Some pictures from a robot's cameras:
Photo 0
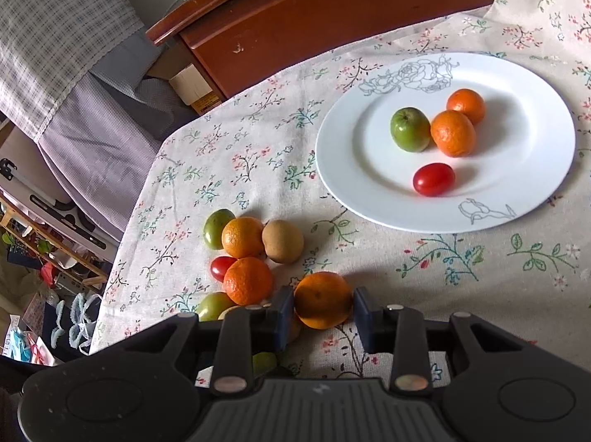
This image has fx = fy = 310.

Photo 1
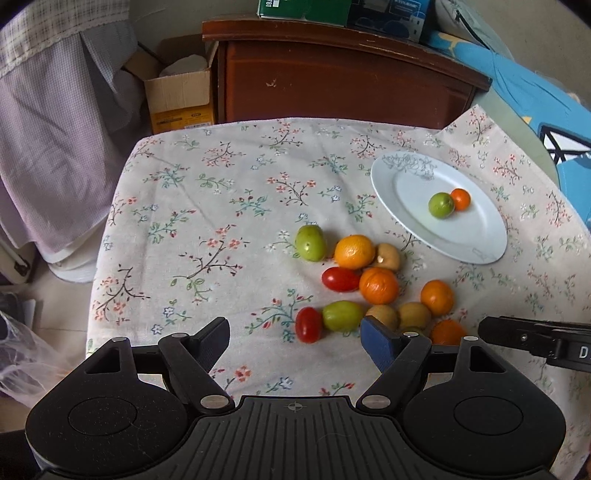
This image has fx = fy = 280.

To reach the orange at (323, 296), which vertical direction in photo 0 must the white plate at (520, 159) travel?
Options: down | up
down
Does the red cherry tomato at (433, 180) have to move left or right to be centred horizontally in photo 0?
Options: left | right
left
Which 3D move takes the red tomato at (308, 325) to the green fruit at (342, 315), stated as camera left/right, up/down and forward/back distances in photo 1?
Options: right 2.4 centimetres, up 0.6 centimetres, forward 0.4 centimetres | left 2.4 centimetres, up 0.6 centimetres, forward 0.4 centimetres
right 2.4 centimetres, up 0.6 centimetres, forward 0.4 centimetres
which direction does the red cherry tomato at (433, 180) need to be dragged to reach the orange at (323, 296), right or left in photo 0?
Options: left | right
left
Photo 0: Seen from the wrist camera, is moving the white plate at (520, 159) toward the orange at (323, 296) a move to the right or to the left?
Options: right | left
left
